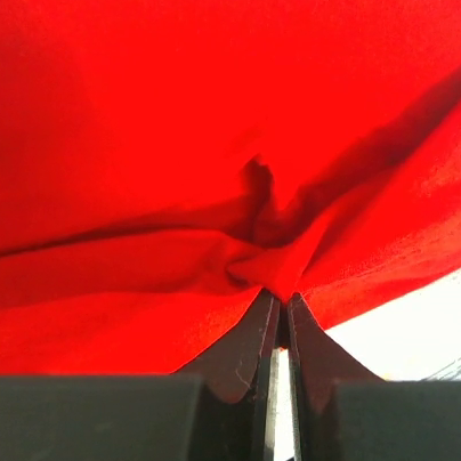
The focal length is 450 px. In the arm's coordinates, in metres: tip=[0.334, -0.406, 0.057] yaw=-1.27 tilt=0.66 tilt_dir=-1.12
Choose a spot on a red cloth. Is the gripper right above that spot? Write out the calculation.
Red cloth: pixel (162, 142)
Going straight down, the gripper lands at: (235, 250)
Gap right in the picture ≈ -0.018 m
Gap up in the picture ≈ 0.052 m
Picture right, in the arm's axes = (cos(yaw), sin(yaw)) = (cos(-1.27), sin(-1.27)) = (0.296, -0.955)
Picture up, in the arm's axes = (-sin(yaw), cos(yaw)) = (0.955, 0.296)
Move = gap right * picture right + gap up * picture up = -0.018 * (0.296, -0.955) + 0.052 * (0.955, 0.296) = (0.044, 0.033) m
Target = tip + move = (0.334, -0.406) + (0.044, 0.033) = (0.378, -0.373) m
Distance to move = sqrt(0.044^2 + 0.033^2) = 0.055 m
Lined up (within 0.02 m)? 0.055 >= 0.02, so no
